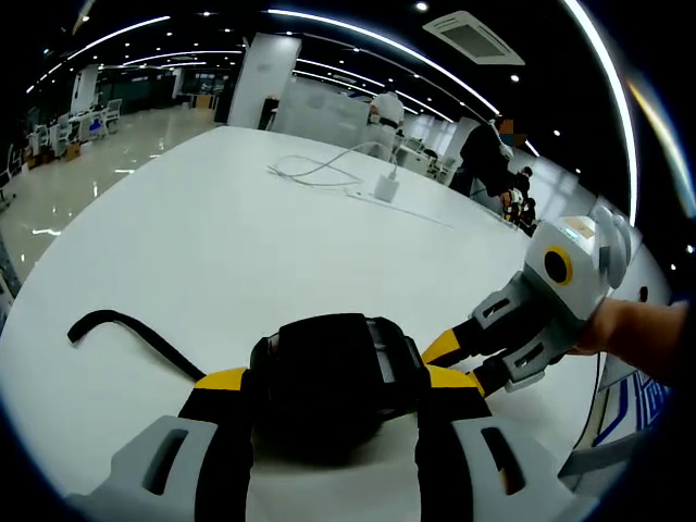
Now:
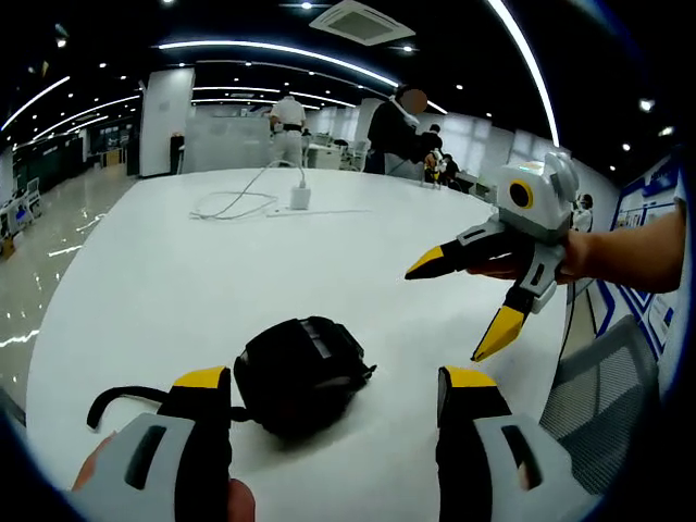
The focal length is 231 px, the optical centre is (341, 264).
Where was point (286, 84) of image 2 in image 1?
[390, 80]
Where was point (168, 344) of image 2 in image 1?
[192, 286]
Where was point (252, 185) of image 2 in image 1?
[337, 161]
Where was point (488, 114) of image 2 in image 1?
[577, 170]
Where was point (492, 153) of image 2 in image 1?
[570, 211]
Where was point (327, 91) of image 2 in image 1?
[429, 99]
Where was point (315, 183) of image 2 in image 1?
[403, 180]
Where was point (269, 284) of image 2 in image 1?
[329, 263]
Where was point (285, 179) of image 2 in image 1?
[372, 167]
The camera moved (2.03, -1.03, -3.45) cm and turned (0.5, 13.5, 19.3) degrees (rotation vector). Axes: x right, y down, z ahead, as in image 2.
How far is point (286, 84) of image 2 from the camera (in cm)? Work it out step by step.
Match in image 1: (390, 80)
Lens distortion: too large to triangulate
Depth by eye ~ 447.7 cm
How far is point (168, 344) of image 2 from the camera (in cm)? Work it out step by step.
Match in image 1: (192, 286)
Lens distortion: too large to triangulate
Depth by eye ~ 17.1 cm
